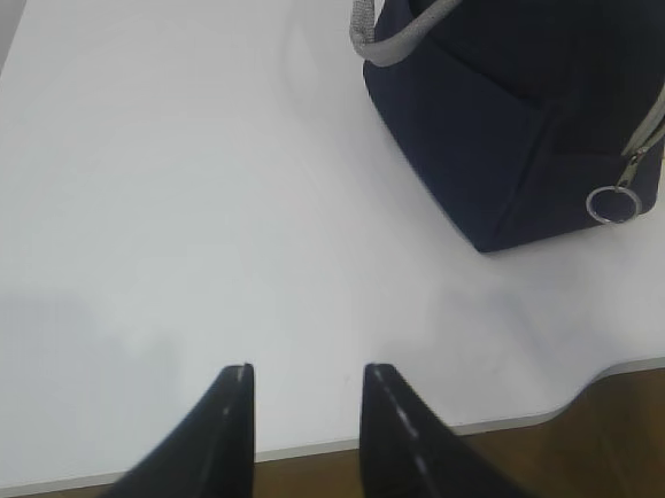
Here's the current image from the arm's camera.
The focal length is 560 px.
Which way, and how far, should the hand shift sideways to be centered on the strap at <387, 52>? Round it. Right by 5 cm.
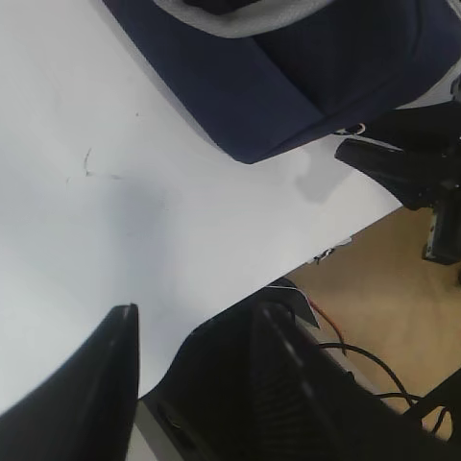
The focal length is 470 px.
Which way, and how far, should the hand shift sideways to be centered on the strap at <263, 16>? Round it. Right by 3 cm.
